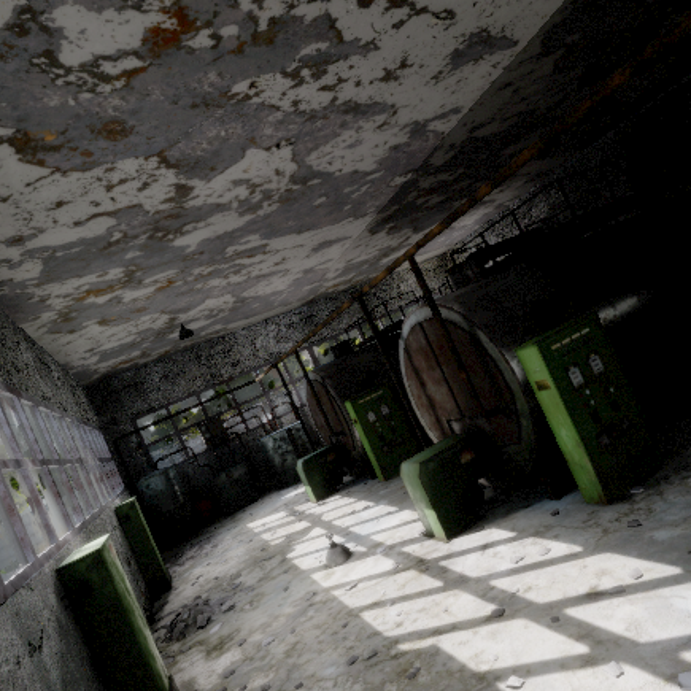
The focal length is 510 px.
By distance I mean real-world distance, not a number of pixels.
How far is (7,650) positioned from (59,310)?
8.56 meters

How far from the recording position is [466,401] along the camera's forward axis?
8.91 meters

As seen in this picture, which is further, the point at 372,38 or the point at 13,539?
the point at 372,38

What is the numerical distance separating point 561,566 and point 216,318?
49.2 feet

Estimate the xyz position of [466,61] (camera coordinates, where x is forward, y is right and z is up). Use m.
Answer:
(8.00, 1.94, 4.54)

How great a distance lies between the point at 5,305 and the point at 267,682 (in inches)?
314

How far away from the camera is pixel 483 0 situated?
6.64 meters

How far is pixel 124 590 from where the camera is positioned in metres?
6.77

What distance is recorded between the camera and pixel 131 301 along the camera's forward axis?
12.6 metres

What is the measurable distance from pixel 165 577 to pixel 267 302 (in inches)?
396

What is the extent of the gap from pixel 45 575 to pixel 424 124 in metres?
9.20

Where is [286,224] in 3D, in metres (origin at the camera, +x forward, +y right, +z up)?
(11.97, -1.34, 2.83)

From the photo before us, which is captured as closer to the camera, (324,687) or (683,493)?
(324,687)

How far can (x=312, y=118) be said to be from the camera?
25.5ft

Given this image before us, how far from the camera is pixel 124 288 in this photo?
11.5 metres

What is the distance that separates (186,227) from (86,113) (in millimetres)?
4078

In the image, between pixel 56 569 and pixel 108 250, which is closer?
pixel 56 569

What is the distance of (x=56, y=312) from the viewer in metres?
11.2

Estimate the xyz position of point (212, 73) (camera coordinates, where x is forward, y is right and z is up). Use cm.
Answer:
(589, -151, 311)

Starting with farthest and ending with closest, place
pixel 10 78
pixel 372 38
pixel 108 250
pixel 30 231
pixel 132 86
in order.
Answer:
pixel 108 250 > pixel 30 231 > pixel 372 38 > pixel 132 86 > pixel 10 78

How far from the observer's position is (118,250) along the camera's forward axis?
9.45 m

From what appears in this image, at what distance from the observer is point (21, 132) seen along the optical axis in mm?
5576

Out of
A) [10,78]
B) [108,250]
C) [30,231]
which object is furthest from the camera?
[108,250]
